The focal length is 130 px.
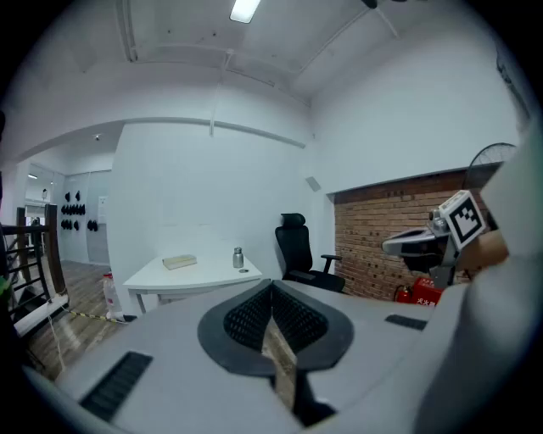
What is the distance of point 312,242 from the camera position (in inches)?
69.23

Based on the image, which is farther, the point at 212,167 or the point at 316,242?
the point at 316,242

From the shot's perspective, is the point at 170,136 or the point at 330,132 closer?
the point at 170,136

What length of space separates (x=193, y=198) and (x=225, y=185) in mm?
350

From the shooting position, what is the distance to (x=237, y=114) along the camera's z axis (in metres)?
1.276

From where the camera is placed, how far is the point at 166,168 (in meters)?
1.001

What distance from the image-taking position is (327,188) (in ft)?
5.349

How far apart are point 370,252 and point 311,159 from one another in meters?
1.425

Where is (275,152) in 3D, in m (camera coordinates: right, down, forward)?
(0.043, -0.847, 1.556)

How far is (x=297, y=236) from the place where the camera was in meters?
1.514

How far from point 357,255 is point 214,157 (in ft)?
6.682

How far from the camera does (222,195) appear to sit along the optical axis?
4.106 ft

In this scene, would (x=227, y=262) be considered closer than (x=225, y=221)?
Yes

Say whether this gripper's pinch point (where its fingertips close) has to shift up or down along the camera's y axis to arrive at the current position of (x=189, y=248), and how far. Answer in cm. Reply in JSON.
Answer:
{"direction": "down", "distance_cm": 25.0}

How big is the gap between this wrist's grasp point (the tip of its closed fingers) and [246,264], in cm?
90.9

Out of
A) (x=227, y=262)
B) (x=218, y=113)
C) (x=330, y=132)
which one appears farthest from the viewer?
(x=330, y=132)

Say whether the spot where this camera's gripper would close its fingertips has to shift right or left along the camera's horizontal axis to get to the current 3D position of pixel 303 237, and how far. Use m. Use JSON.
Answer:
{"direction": "right", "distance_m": 0.383}

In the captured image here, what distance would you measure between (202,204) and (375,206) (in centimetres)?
185.3

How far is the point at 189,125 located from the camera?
1085mm

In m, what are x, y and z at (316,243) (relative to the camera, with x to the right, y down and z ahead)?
(0.643, 0.381, 1.759)

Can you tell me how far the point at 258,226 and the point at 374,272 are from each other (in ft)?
4.786

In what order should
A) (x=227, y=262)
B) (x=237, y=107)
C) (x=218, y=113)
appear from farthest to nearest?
(x=237, y=107) → (x=218, y=113) → (x=227, y=262)

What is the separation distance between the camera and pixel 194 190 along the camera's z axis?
1127mm

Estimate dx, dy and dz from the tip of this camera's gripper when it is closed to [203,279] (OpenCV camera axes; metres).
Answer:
(-0.410, 0.311, 0.544)

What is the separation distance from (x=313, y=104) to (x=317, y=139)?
766 mm

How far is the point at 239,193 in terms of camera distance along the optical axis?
1333mm

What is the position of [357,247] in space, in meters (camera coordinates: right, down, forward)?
(1.075, 0.377, 1.415)
